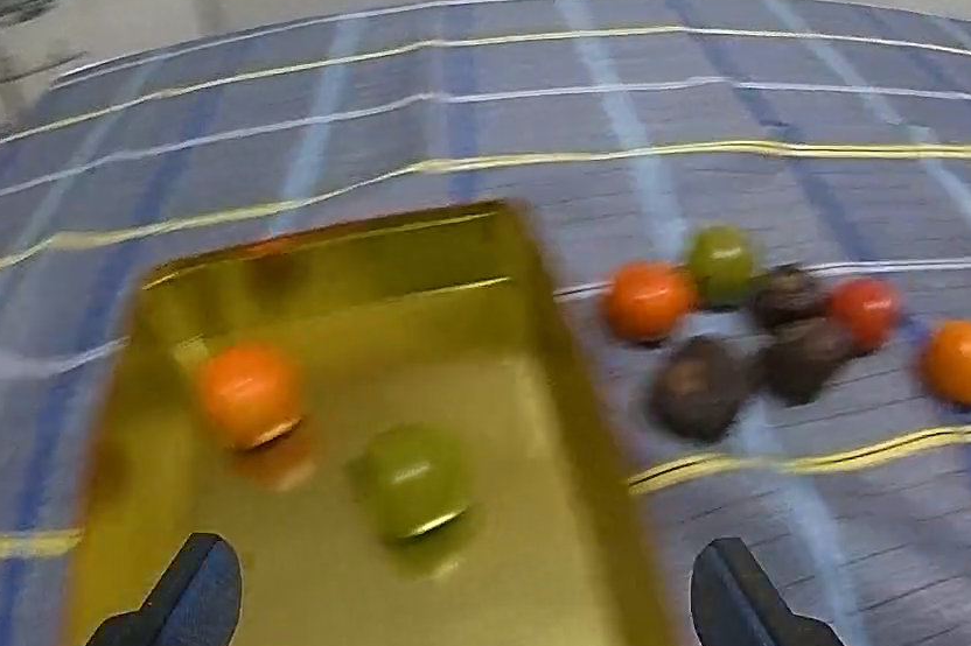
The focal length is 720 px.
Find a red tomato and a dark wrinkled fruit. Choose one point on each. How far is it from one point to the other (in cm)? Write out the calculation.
Red tomato: pixel (865, 307), depth ≈ 27.5 cm
Dark wrinkled fruit: pixel (703, 386), depth ≈ 25.8 cm
Gap in the image plane ≈ 9.0 cm
Depth gap = 27.5 - 25.8 = 1.7 cm
Total distance = √(gap in the image plane² + depth gap²) = √(9.0² + 1.7²) = 9.2 cm
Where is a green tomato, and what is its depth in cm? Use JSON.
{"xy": [722, 265], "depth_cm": 29.9}
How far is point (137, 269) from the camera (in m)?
0.383
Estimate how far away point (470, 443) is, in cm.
28.1
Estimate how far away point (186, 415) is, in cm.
30.3
